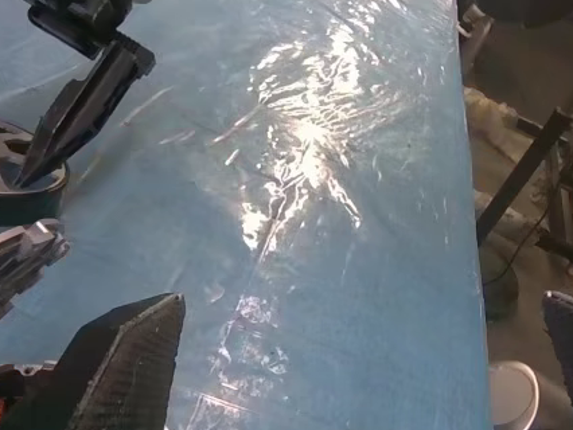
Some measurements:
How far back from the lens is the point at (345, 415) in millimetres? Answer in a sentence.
The distance from the camera to the point at (345, 415) is 214 mm.
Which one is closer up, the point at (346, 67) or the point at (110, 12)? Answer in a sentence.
Of the point at (346, 67) and the point at (110, 12), nearest the camera position is the point at (110, 12).
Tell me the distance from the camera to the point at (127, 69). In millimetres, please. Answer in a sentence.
The point at (127, 69) is at a depth of 248 mm.
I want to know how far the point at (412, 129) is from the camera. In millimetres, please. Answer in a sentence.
The distance between the lens and the point at (412, 129) is 438 mm.
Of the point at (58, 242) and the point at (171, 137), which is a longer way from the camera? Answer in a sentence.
Out of the point at (58, 242) and the point at (171, 137), the one further from the camera is the point at (171, 137).
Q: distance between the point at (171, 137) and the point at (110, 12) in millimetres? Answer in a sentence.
The point at (171, 137) and the point at (110, 12) are 94 mm apart.
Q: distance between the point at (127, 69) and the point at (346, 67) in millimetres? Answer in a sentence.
Going straight from the point at (127, 69) to the point at (346, 67) covers 285 mm.
